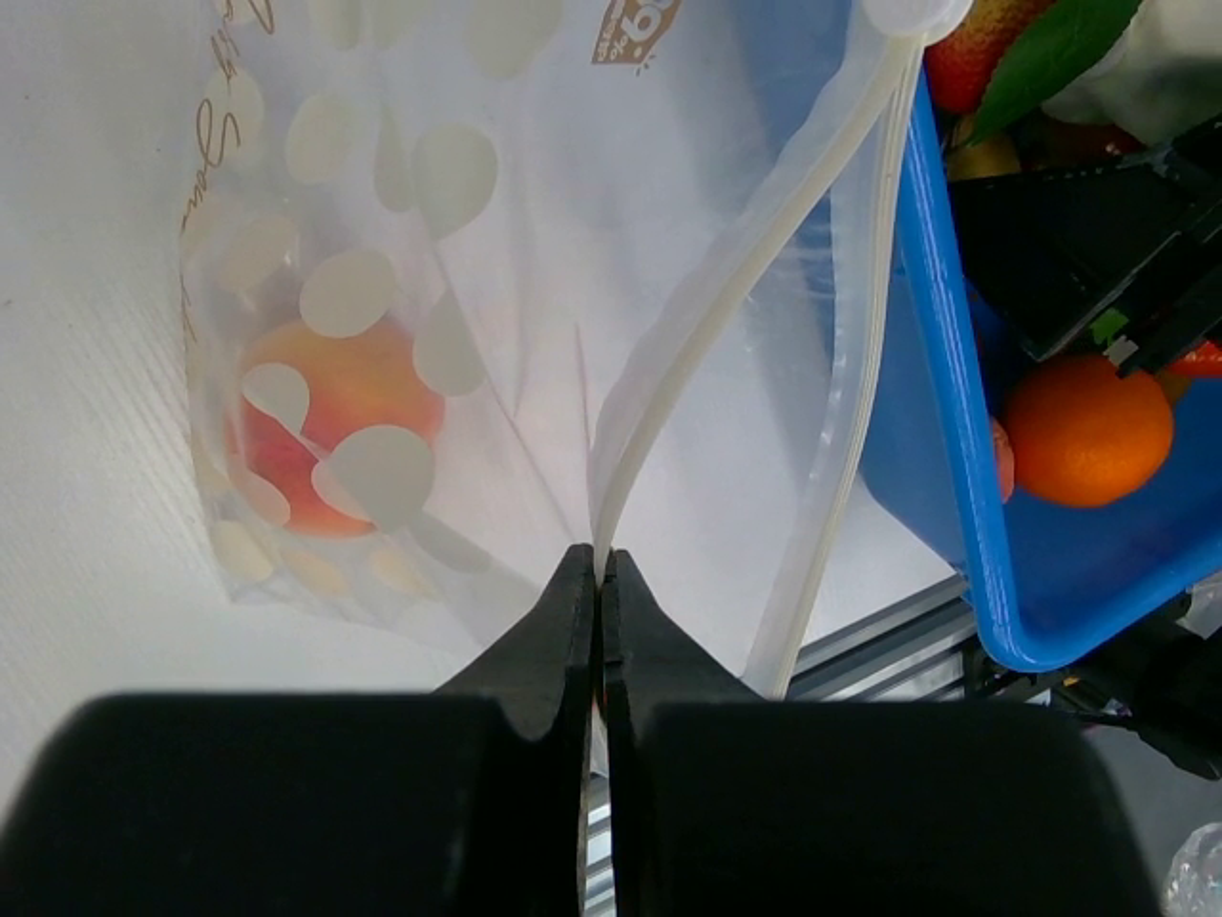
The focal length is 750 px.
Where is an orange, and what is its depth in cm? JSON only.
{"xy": [1089, 428], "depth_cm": 32.4}
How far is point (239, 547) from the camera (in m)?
0.310
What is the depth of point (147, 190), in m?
0.263
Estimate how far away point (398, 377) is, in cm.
29.7
